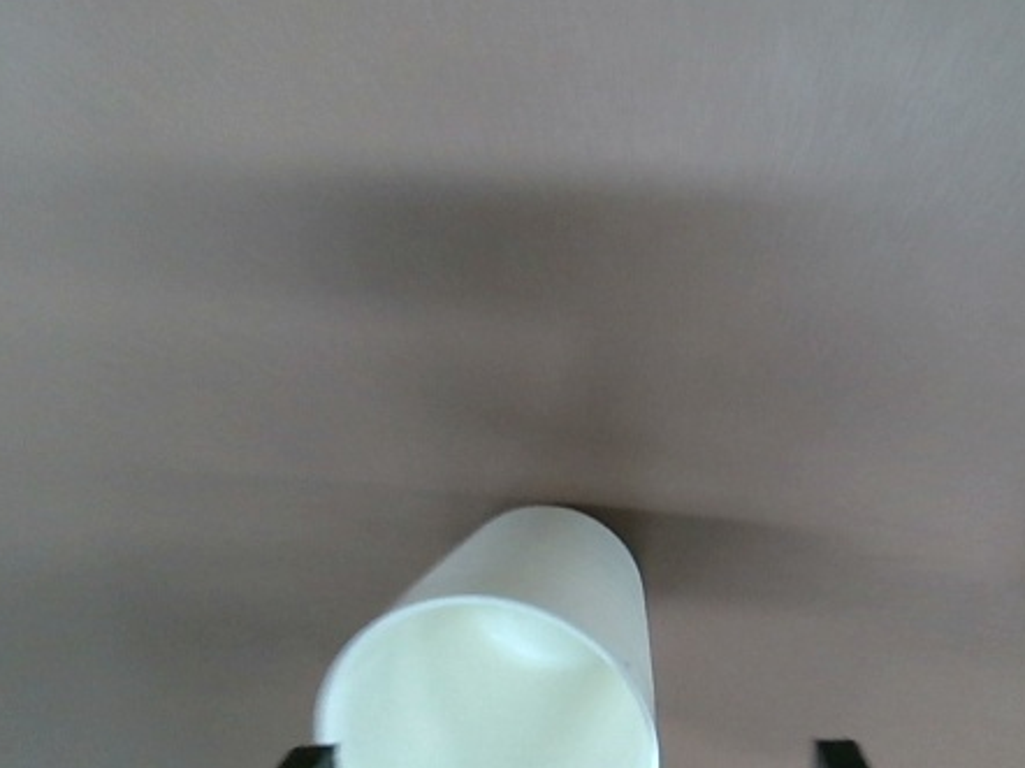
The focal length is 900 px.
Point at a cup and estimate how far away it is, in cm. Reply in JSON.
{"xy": [499, 711], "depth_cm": 25.2}
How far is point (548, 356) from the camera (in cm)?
24.6
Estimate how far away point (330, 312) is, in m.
0.247
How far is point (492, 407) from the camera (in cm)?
25.1
